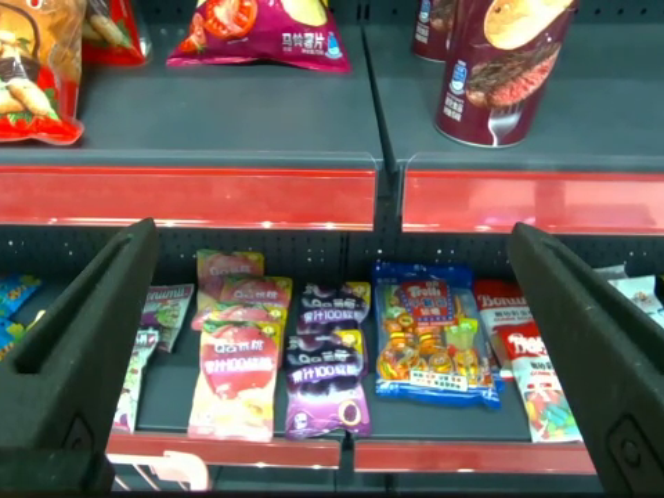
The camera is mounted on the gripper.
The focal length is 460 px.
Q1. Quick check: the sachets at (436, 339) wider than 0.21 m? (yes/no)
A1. no

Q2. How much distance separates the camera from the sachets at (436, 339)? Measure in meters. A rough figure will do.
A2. 0.64

